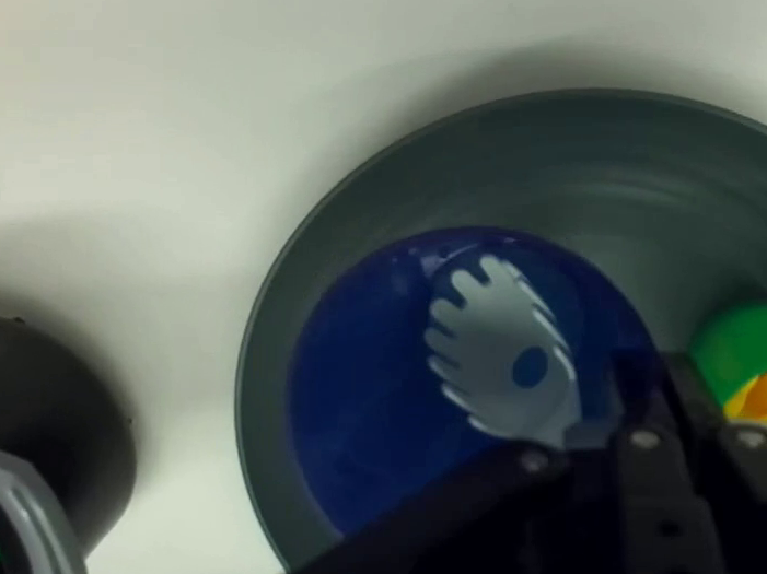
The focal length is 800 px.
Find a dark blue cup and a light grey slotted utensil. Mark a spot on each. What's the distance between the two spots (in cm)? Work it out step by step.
Dark blue cup: pixel (375, 387), depth ≈ 17.9 cm
Light grey slotted utensil: pixel (496, 354), depth ≈ 17.4 cm
Gap across the image ≈ 2.8 cm
Depth gap = 17.9 - 17.4 = 0.5 cm
Distance = √(gap across the image² + depth gap²) = √(2.8² + 0.5²) = 2.8 cm
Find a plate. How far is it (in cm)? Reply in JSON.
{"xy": [650, 153], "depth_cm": 27.1}
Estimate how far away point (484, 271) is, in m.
0.173
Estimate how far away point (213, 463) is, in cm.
34.0
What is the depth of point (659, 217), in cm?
28.7
